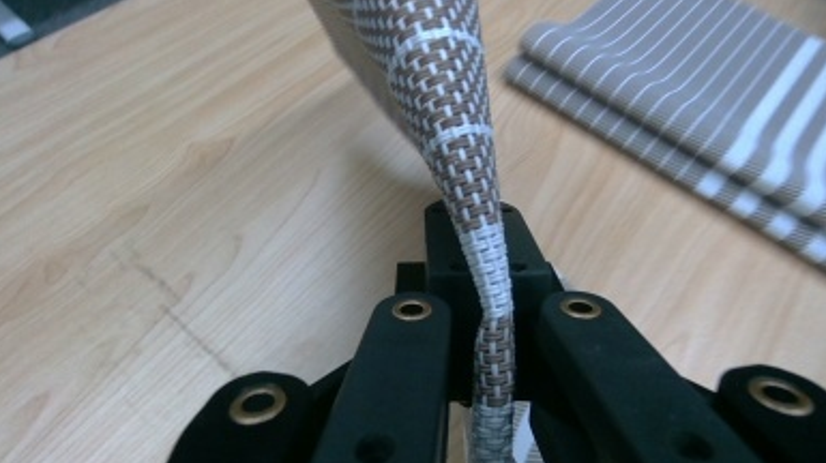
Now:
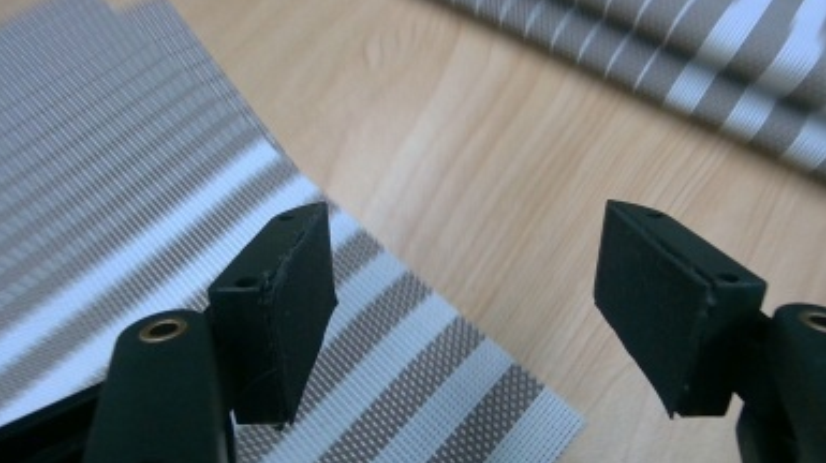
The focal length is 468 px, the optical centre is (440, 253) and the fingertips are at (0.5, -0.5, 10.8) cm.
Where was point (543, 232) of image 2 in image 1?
[622, 264]
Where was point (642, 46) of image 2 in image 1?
[682, 155]
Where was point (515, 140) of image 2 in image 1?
[602, 205]
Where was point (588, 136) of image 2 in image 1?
[646, 207]
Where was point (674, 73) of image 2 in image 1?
[701, 174]
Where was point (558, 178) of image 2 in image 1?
[629, 232]
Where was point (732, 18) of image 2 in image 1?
[738, 148]
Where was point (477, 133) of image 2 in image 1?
[578, 199]
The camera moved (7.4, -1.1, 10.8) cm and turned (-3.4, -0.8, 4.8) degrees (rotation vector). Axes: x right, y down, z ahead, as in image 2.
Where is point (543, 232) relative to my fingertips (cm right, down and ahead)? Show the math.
Match in image 1: (622, 264)
Lens distortion: small
Corrected for the turn = (622, 264) rotated by (3.4, 0.8, -4.8) degrees = (629, 221)
Shift in x = 629 - 543 = 86 px
Pixels from centre = 629 - 440 = 189 px
Depth = (focal length * move right - pixels from centre * move ahead) / shift = (468 * 7.4 - 189 * 10.8) / 86 = (3463.2 - 2041.2) / 86 = 1422 / 86 = 16.5 cm
Right of the camera = (x - centre x) * depth / focal length = (543 - 440) * 16.5 / 468 = 3.6 cm
Down from the camera = (y - centre y) * depth / focal length = (232 - 253) * 16.5 / 468 = -0.7 cm
Offset = (right, down, depth) - fingertips = (3.6, -0.7, 16.5) - (0.5, -0.5, 10.8) = (3.1, -0.2, 5.7) cm
Is that point where the fingertips would close? no
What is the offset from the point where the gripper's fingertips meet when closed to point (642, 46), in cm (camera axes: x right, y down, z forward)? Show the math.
Match in image 1: (682, 155)
Lens distortion: small
Corrected for the turn = (682, 155) rotated by (3.4, 0.8, -4.8) degrees = (684, 104)
Shift in y = 104 - 46 = 58 px
Pixels from centre = 104 - 253 = -149 px
Depth = (focal length * move down - pixels from centre * move ahead) / shift = (468 * (-1.1) - (-149) * 10.8) / 58 = (-514.8 - (-1609.2)) / 58 = 1094.4 / 58 = 18.9 cm
Right of the camera = (x - centre x) * depth / focal length = (642 - 440) * 18.9 / 468 = 8.2 cm
Down from the camera = (y - centre y) * depth / focal length = (46 - 253) * 18.9 / 468 = -8.4 cm
Offset = (right, down, depth) - fingertips = (8.2, -8.4, 18.9) - (0.5, -0.5, 10.8) = (7.7, -7.9, 8.1) cm
Is that point where the fingertips would close? no
